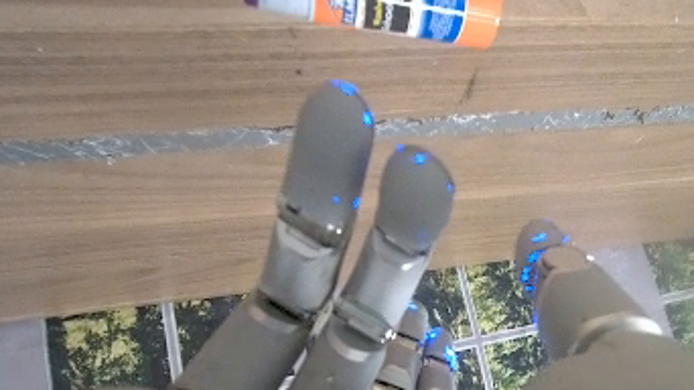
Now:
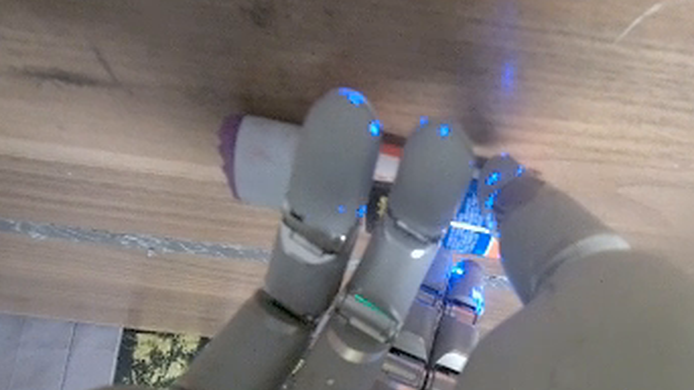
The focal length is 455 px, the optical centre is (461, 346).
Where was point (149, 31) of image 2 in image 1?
out of view
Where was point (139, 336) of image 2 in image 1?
[66, 324]
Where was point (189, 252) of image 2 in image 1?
[150, 155]
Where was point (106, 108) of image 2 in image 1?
out of view
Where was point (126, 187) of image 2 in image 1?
[100, 60]
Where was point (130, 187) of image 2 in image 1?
[104, 59]
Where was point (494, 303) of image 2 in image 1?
hidden
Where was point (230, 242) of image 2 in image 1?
[197, 127]
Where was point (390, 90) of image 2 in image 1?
out of view
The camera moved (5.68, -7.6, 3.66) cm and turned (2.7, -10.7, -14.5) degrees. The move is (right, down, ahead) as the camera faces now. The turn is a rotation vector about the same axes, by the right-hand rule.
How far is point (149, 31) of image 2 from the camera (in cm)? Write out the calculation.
Match in image 1: out of view, so can't triangulate
Depth ≈ 11.7 cm
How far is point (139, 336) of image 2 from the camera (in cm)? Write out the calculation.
Match in image 1: (66, 324)
Lens distortion: small
Without the rotation = (66, 324) rotated by (-2.7, 10.7, 14.5) degrees = (209, 271)
Parallax in x = 209 − 139 = 70 px
Pixels from centre = 209 − 461 = -252 px
Depth = (focal length × move right − pixels from centre × move ahead) / parallax = (455 × 5.68 − (-252) × 3.66) / 70 = (2584.4 − (-922.32)) / 70 = 3506.72 / 70 = 50.1 cm
